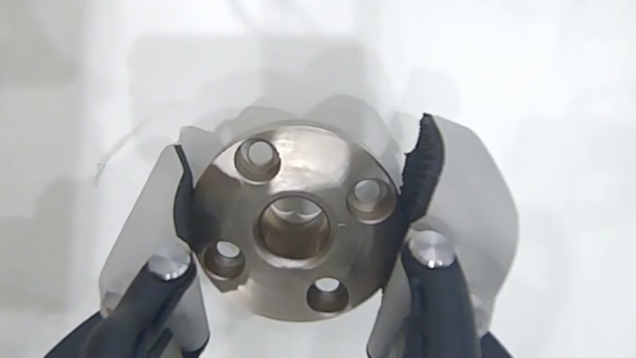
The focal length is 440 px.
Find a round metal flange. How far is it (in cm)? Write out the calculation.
Pixel: (297, 227)
Opposite edges: (195, 227), (396, 216)
Span in the image = sqrt((396 - 195)^2 + (227 - 216)^2) = 201 px
Actual span ≈ 4.5 cm
Depth = focal length * actual span / span in the image = 440 * 4.5 / 201 = 9.9 cm
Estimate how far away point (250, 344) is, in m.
0.151
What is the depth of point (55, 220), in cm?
14.0
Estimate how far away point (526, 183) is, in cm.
13.6
